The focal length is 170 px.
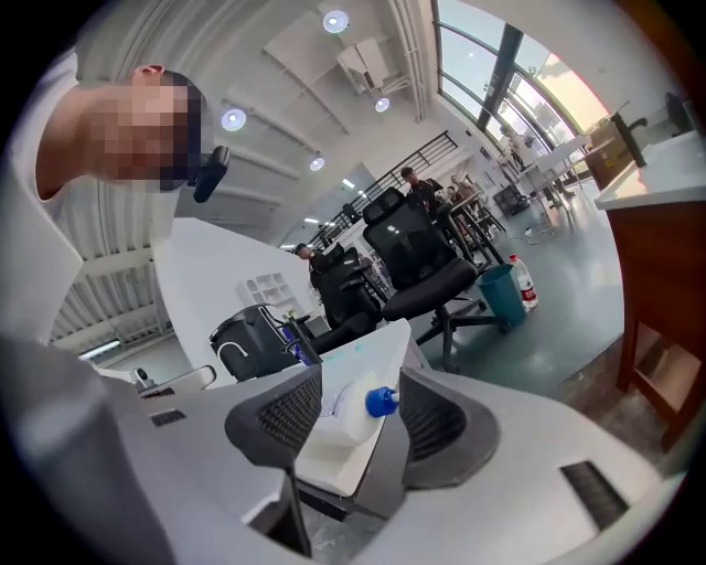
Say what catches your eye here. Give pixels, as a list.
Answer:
- bottle [344, 418]

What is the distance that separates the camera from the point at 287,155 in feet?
16.190

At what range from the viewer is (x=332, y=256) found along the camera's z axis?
1.538 m

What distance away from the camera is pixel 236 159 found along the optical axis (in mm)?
3827

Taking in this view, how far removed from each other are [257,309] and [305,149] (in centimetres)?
659.2

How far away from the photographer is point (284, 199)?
6772 millimetres

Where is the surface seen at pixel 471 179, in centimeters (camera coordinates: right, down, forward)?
(430.2, -405.0, 487.6)

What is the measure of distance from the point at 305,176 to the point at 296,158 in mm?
922

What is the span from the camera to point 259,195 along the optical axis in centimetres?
558.0

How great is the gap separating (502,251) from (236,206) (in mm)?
7932

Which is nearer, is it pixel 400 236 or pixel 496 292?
pixel 496 292

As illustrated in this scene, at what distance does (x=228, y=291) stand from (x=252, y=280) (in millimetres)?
467

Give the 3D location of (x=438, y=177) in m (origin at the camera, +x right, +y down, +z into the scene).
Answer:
(2.772, -3.745, 4.735)

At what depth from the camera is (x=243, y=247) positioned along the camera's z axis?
10.431 ft

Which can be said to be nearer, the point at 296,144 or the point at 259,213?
the point at 296,144

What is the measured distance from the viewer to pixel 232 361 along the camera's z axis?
1.283m

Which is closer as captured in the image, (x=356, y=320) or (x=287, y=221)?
(x=356, y=320)

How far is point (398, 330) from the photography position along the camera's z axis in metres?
0.450
